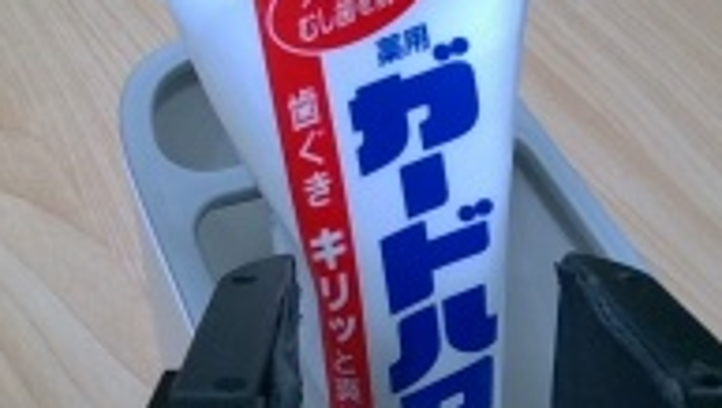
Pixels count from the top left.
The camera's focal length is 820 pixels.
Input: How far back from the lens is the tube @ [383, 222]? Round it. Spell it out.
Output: nine centimetres
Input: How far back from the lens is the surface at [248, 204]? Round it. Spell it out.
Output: fourteen centimetres
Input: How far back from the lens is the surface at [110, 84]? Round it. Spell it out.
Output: thirty-one centimetres
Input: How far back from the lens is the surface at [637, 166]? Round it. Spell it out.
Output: thirty-two centimetres
